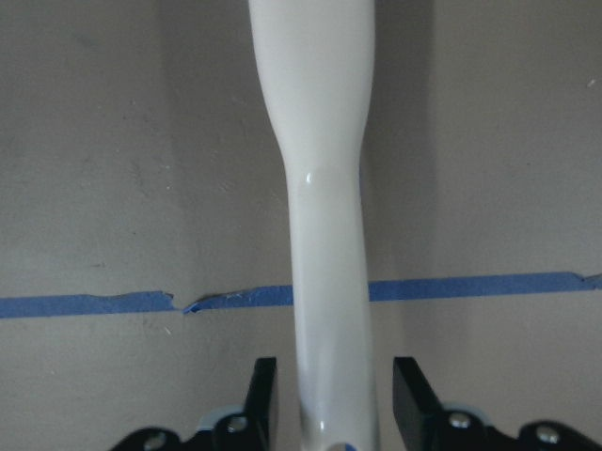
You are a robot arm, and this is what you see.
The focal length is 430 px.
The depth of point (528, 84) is 18.5 centimetres.
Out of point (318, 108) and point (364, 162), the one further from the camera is point (364, 162).
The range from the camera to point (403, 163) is 19.2 centimetres.
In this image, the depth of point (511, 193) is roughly 19.5 centimetres.
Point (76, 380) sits 21.0 centimetres from the camera.
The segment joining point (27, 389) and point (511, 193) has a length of 24.8 centimetres.
